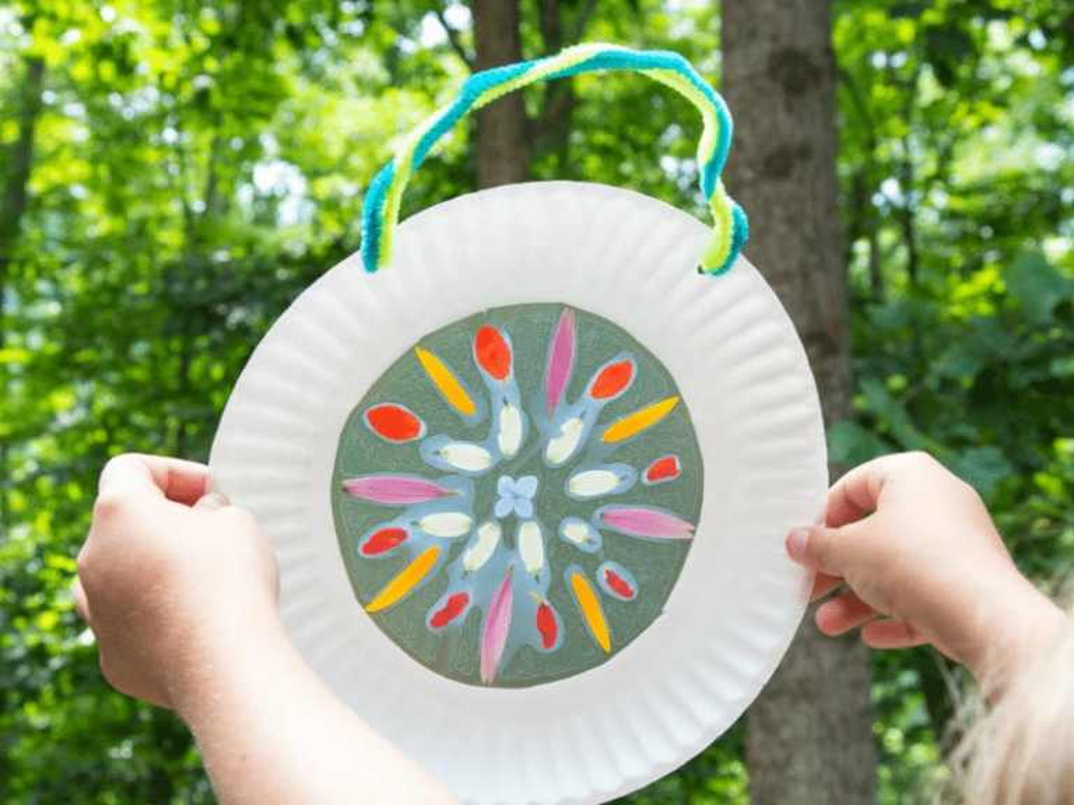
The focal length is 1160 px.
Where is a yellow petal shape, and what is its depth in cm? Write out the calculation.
Position in the image: (592, 611)
Edge pixels: (575, 573), (609, 650)
Size in the image = √((609 - 575)² + (650 - 573)²) = 84 px
Actual size ≈ 3.3 cm
Distance from the camera = focal length · actual size / size in the image = 1160 · 3.3 / 84 = 45.6 cm
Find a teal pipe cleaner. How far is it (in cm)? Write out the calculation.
Position in the image: (548, 71)
Edge pixels: (375, 178), (730, 127)
Size in the image = √((730 - 375)² + (178 - 127)²) = 359 px
Actual size ≈ 12.4 cm
Distance from the camera = focal length · actual size / size in the image = 1160 · 12.4 / 359 = 40.1 cm
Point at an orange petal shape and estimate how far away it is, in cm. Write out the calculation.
Position in the image: (638, 421)
Edge pixels: (602, 440), (677, 400)
Size in the image = √((677 - 602)² + (440 - 400)²) = 85 px
Actual size ≈ 3.3 cm
Distance from the camera = focal length · actual size / size in the image = 1160 · 3.3 / 85 = 45.0 cm
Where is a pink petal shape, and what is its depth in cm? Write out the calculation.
Position in the image: (495, 629)
Edge pixels: (485, 684), (509, 565)
Size in the image = √((509 - 485)² + (684 - 565)²) = 121 px
Actual size ≈ 4.7 cm
Distance from the camera = focal length · actual size / size in the image = 1160 · 4.7 / 121 = 45.1 cm
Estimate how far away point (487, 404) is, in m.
0.441
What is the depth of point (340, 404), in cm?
41.7
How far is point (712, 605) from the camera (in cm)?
44.6
